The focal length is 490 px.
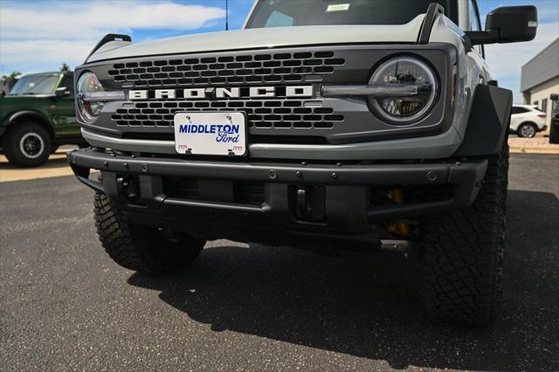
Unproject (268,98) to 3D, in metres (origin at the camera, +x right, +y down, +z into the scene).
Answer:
(-0.04, -0.36, 2.00)

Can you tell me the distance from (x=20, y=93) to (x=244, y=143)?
9.36 meters

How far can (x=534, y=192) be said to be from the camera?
20.1 ft

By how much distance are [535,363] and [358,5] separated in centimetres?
232

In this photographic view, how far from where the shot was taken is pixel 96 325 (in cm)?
254

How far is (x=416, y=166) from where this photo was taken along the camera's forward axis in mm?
1833

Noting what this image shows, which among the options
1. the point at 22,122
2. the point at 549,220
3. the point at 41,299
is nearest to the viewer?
the point at 41,299

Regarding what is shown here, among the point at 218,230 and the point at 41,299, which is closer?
the point at 218,230

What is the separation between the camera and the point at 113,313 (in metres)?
2.67

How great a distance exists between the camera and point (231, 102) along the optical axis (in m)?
2.08

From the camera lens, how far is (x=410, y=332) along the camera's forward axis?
7.95ft

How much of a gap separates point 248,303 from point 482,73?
6.11 ft

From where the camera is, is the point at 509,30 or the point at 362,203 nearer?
the point at 362,203

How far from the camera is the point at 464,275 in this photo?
83.7 inches

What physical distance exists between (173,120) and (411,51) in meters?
1.06

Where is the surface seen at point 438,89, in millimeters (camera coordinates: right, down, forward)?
(588, -358, 1821)

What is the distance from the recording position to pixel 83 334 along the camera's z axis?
2.44 meters

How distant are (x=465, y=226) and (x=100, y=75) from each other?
1.84 metres

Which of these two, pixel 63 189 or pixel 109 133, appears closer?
pixel 109 133

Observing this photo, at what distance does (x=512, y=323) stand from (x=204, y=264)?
6.54 feet

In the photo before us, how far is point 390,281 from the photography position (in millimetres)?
3090

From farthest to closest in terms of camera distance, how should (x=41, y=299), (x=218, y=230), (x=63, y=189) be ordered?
(x=63, y=189) → (x=41, y=299) → (x=218, y=230)

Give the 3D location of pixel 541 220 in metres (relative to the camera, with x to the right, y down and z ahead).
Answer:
(2.46, 0.32, 4.61)
